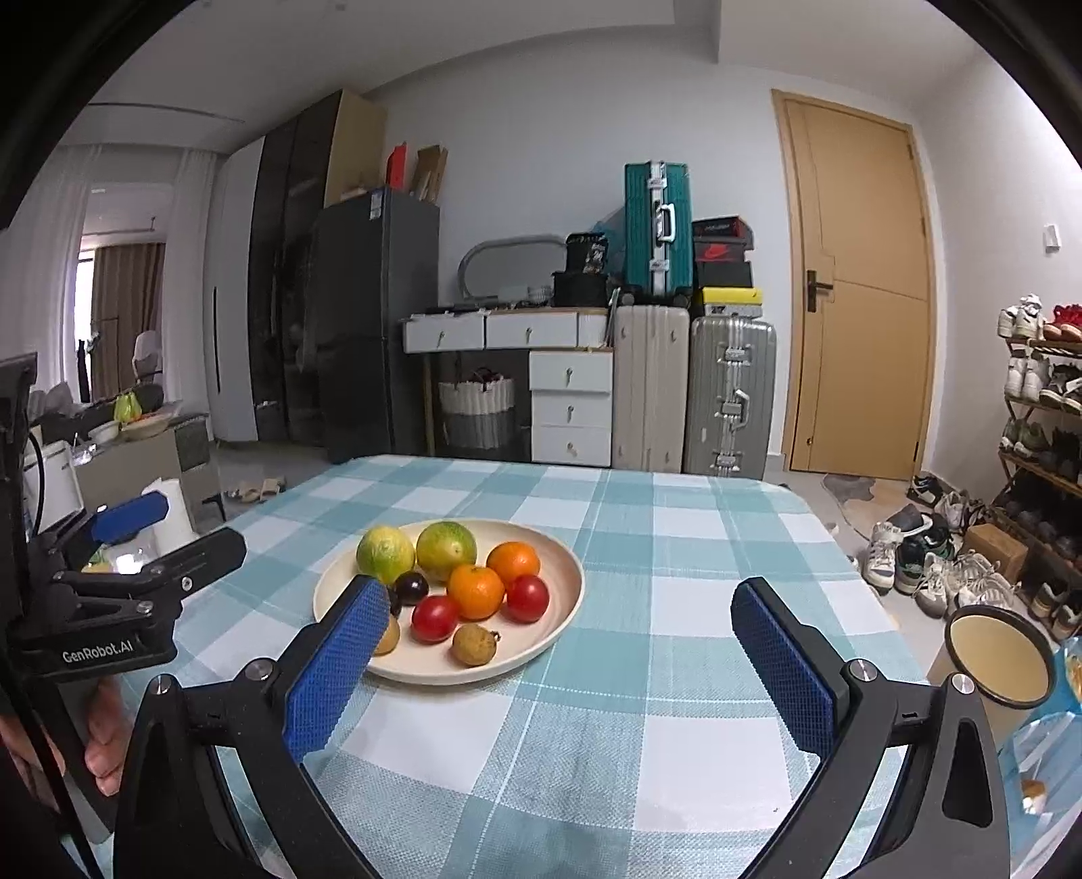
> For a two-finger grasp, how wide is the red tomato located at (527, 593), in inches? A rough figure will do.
1
